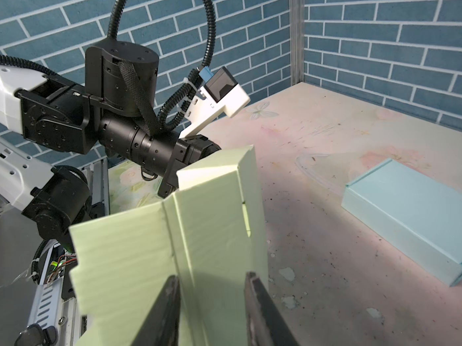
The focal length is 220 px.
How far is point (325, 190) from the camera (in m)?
0.42
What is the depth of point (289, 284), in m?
0.31
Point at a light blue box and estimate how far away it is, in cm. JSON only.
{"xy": [439, 227], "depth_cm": 28.1}
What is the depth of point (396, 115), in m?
0.54
